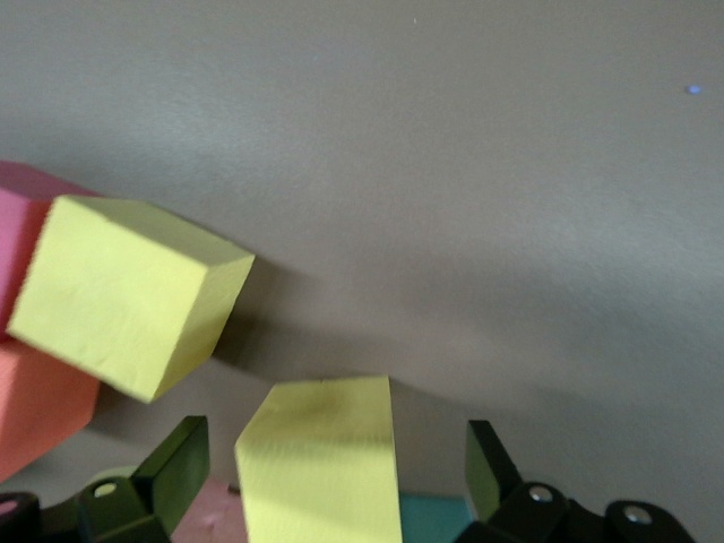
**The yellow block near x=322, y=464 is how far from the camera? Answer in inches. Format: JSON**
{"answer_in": 6.4}

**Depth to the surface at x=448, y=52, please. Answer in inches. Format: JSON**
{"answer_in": 7.9}

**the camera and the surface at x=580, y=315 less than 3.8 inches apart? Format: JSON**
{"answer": false}

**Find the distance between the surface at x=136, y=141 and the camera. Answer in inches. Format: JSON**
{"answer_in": 8.4}

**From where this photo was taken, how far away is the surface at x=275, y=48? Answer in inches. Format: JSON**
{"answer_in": 8.1}

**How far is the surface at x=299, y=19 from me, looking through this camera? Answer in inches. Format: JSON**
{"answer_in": 8.0}

